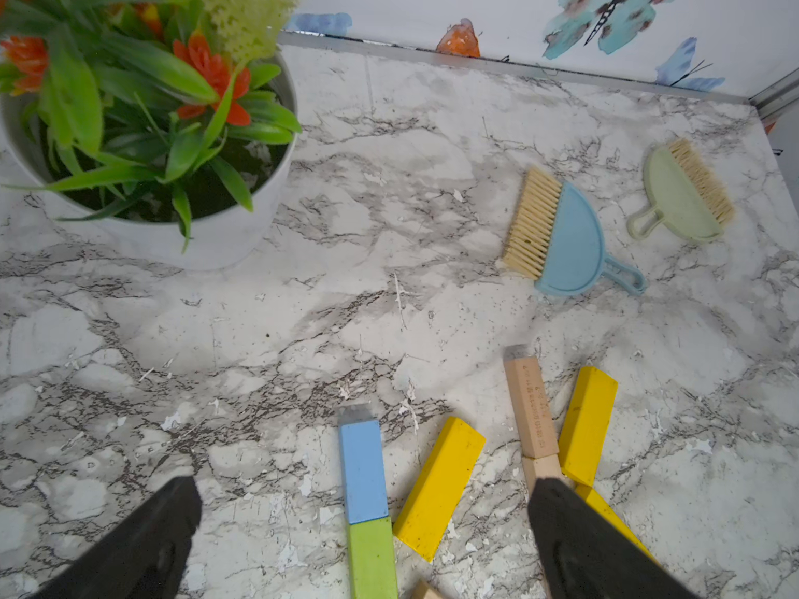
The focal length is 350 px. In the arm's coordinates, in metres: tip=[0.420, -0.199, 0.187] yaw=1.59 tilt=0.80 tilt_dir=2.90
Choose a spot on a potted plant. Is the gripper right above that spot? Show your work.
Potted plant: at (137, 82)
Spot straight below the gripper: (300, 440)
Gap right in the image ~ -0.073 m
Gap up in the image ~ 0.112 m
Image right, in the arm's axes = (cos(yaw), sin(yaw)) = (cos(1.59), sin(1.59)) = (-0.019, 1.000)
Image up, in the arm's axes = (-sin(yaw), cos(yaw)) = (-1.000, -0.019)
Move = gap right * image right + gap up * image up = -0.073 * (-0.019, 1.000) + 0.112 * (-1.000, -0.019) = (-0.111, -0.075) m
Target = tip + move = (0.420, -0.199) + (-0.111, -0.075) = (0.309, -0.274) m
Distance to move = sqrt((-0.111)**2 + (-0.075)**2) = 0.134 m
Lined up (within 0.02 m)? 0.134 >= 0.02, so no
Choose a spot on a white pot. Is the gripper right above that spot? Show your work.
White pot: at (151, 237)
Spot straight below the gripper: (300, 440)
Gap right in the image ~ -0.084 m
Gap up in the image ~ 0.093 m
Image right, in the arm's axes = (cos(yaw), sin(yaw)) = (cos(1.59), sin(1.59)) = (-0.019, 1.000)
Image up, in the arm's axes = (-sin(yaw), cos(yaw)) = (-1.000, -0.019)
Move = gap right * image right + gap up * image up = -0.084 * (-0.019, 1.000) + 0.093 * (-1.000, -0.019) = (-0.091, -0.086) m
Target = tip + move = (0.420, -0.199) + (-0.091, -0.086) = (0.329, -0.285) m
Distance to move = sqrt((-0.091)**2 + (-0.086)**2) = 0.125 m
Lined up (within 0.02 m)? 0.125 >= 0.02, so no
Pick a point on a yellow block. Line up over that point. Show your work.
Yellow block: at (427, 511)
Spot straight below the gripper: (300, 440)
Gap right in the image ~ 0.091 m
Gap up in the image ~ -0.046 m
Image right, in the arm's axes = (cos(yaw), sin(yaw)) = (cos(1.59), sin(1.59)) = (-0.019, 1.000)
Image up, in the arm's axes = (-sin(yaw), cos(yaw)) = (-1.000, -0.019)
Move = gap right * image right + gap up * image up = 0.091 * (-0.019, 1.000) + (-0.046) * (-1.000, -0.019) = (0.044, 0.092) m
Target = tip + move = (0.420, -0.199) + (0.044, 0.092) = (0.464, -0.107) m
Distance to move = sqrt(0.044**2 + 0.092**2) = 0.102 m
Lined up to begin with (within 0.02 m)? 0.102 >= 0.02, so no
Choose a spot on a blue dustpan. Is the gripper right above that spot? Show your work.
Blue dustpan: at (580, 260)
Spot straight below the gripper: (300, 440)
Gap right in the image ~ 0.269 m
Gap up in the image ~ 0.153 m
Image right, in the arm's axes = (cos(yaw), sin(yaw)) = (cos(1.59), sin(1.59)) = (-0.019, 1.000)
Image up, in the arm's axes = (-sin(yaw), cos(yaw)) = (-1.000, -0.019)
Move = gap right * image right + gap up * image up = 0.269 * (-0.019, 1.000) + 0.153 * (-1.000, -0.019) = (-0.158, 0.266) m
Target = tip + move = (0.420, -0.199) + (-0.158, 0.266) = (0.262, 0.067) m
Distance to move = sqrt((-0.158)**2 + 0.266**2) = 0.309 m
Lined up (within 0.02 m)? 0.309 >= 0.02, so no
